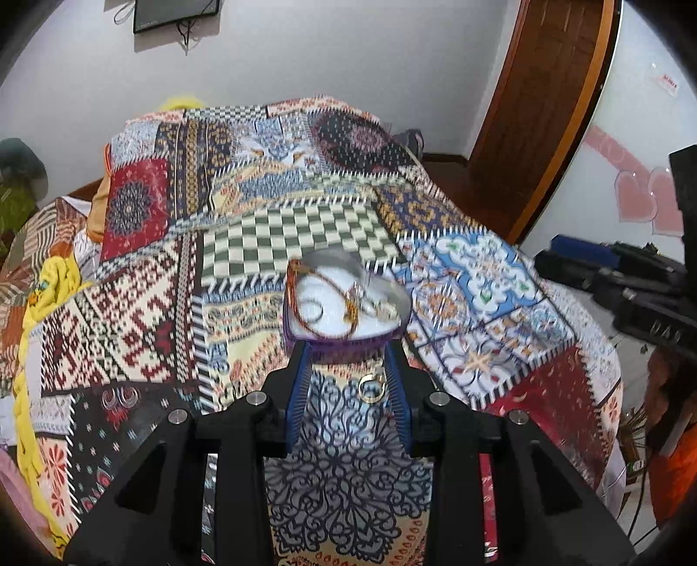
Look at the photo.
**Question:** how about the purple heart-shaped box near x=344, y=321, is it farther than 16in from the camera
A) No
B) Yes
**Answer:** A

**Question:** Which has the larger depth value, point x=572, y=342 or the patchwork bedspread near x=144, y=313?
A) point x=572, y=342
B) the patchwork bedspread near x=144, y=313
**Answer:** A

**Question:** Tell me the distance from the viewpoint to point x=405, y=114.
A) 118.5in
B) 235.3in
C) 59.7in
**Answer:** C

**Question:** Pick the nearer of point x=302, y=121 and point x=468, y=271.
A) point x=468, y=271
B) point x=302, y=121
**Answer:** A

**Question:** Do you think point x=468, y=208 or point x=204, y=275 is closer to the camera?
A) point x=468, y=208
B) point x=204, y=275
**Answer:** B

